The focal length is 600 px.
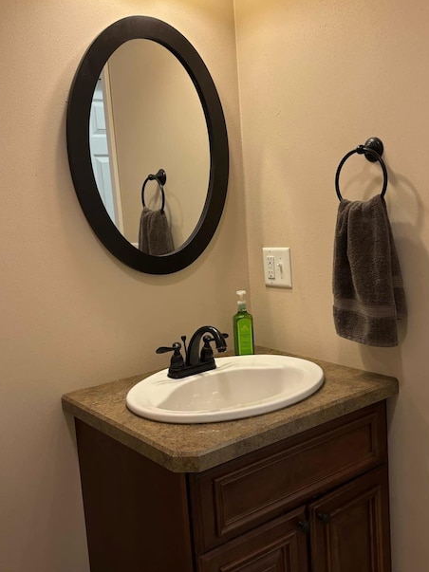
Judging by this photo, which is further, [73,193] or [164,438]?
[73,193]

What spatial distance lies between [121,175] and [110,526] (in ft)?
3.19

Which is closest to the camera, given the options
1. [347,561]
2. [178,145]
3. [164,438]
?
[164,438]

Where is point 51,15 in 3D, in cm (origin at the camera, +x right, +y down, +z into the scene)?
(-44, -73, 162)

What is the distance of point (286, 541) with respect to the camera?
1399mm

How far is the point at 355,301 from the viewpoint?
1553 millimetres

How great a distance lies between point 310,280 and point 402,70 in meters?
0.65

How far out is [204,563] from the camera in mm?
1269

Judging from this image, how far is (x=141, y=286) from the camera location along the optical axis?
1.83m

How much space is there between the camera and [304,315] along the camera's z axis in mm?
1852

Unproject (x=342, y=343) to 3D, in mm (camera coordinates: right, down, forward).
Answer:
(374, 169, 1729)

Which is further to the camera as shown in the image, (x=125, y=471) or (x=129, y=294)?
(x=129, y=294)

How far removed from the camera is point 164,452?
123cm

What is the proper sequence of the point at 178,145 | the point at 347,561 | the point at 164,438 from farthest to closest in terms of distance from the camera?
the point at 178,145, the point at 347,561, the point at 164,438

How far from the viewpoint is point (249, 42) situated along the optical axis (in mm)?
1918

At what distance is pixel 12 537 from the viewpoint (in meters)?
1.63

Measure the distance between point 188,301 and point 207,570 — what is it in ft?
2.83

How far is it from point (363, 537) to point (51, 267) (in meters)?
1.12

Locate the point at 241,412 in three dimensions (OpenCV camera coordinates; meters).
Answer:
(0.06, 0.28, 1.35)

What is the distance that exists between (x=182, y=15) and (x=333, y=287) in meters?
0.98

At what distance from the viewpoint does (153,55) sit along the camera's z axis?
1.79 metres

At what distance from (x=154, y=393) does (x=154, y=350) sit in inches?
12.6

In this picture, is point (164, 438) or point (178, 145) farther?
point (178, 145)
